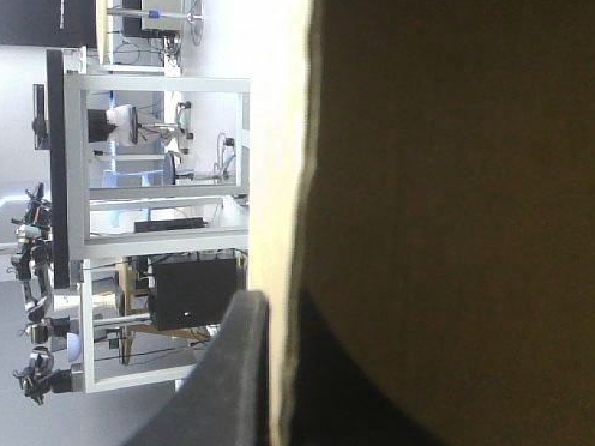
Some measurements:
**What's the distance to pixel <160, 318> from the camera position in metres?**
2.6

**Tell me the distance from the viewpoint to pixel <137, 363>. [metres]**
2.9

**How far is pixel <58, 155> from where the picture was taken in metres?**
1.7

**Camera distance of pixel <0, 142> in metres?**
3.9

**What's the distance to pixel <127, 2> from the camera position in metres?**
4.6

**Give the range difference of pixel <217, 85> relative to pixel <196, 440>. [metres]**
2.0

